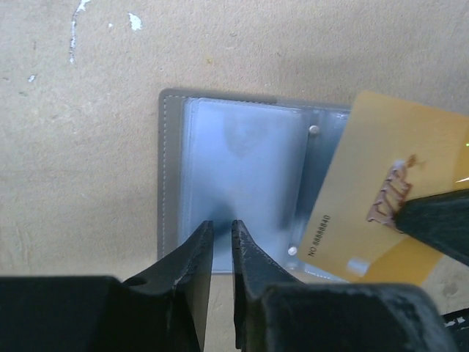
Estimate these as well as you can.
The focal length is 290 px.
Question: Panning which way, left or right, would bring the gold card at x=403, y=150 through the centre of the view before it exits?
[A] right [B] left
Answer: [A] right

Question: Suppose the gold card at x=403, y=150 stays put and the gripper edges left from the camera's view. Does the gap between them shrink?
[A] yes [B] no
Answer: [B] no

